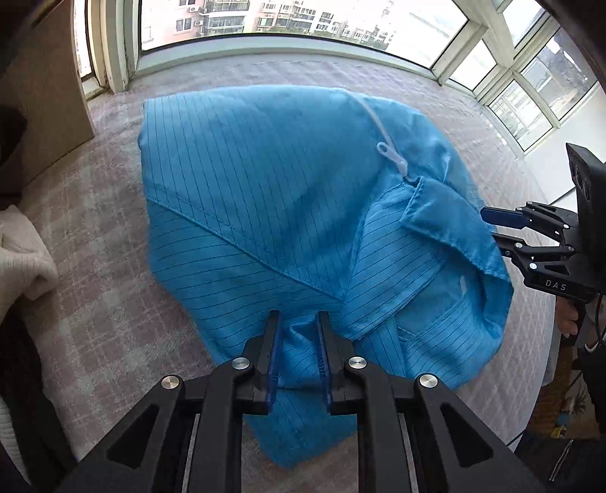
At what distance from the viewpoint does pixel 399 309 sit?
0.380ft

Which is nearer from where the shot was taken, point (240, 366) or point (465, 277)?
point (240, 366)

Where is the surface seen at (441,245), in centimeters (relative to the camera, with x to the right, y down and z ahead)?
(9.4, -0.8, 13.5)

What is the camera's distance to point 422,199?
130 millimetres

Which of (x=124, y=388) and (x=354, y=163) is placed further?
(x=354, y=163)

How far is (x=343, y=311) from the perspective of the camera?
0.12 meters

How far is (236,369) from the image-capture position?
6.3 cm

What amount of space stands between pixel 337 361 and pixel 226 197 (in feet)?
0.28

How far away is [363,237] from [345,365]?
7.8cm

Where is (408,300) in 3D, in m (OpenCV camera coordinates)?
(0.060, 0.024, 0.118)

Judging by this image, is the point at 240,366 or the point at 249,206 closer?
the point at 240,366

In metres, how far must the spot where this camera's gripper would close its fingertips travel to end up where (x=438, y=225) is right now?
0.10

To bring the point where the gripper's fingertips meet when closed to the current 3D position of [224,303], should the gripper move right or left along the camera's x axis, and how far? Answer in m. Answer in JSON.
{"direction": "left", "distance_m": 0.034}

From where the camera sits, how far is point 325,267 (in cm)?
12.0

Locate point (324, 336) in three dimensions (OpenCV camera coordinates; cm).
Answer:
(0.9, 3.0, 8.4)

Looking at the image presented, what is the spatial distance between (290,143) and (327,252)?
0.212ft

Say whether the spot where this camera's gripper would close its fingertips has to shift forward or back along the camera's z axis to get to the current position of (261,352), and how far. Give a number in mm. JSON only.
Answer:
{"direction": "back", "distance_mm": 56}

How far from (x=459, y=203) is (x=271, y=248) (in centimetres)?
13.8

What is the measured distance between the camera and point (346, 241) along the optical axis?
12.9 cm

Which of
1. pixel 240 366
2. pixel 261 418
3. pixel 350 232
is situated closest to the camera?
pixel 240 366

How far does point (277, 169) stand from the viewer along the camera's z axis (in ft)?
0.38

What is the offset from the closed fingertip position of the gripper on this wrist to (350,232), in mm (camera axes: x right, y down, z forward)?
(29, -49, 0)

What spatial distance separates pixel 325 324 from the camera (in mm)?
92

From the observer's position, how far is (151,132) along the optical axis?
0.322 feet

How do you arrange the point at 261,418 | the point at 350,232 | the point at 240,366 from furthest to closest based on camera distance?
the point at 350,232 > the point at 261,418 > the point at 240,366

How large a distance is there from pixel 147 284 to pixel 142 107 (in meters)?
0.16
